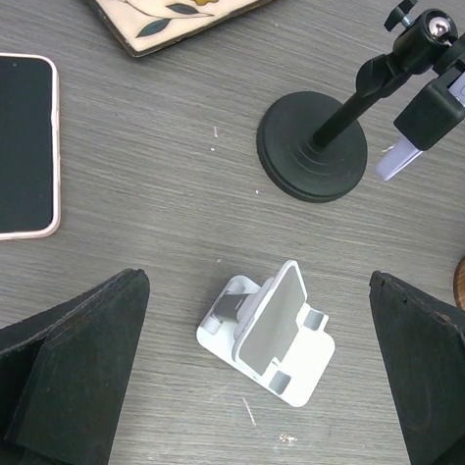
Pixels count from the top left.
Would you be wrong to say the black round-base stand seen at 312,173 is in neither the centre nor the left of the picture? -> No.
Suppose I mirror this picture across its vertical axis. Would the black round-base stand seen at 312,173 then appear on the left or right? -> Left.
